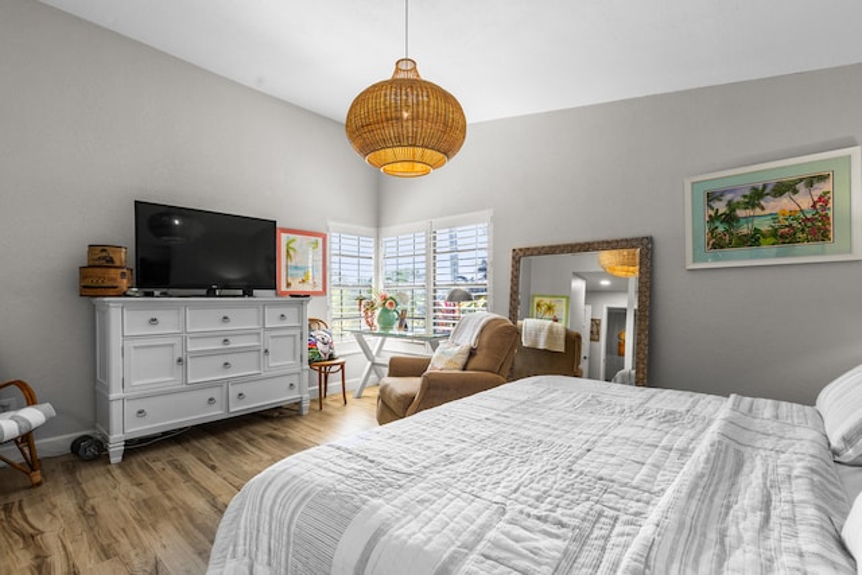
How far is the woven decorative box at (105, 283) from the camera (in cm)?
287.1
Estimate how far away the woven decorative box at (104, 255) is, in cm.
290.0
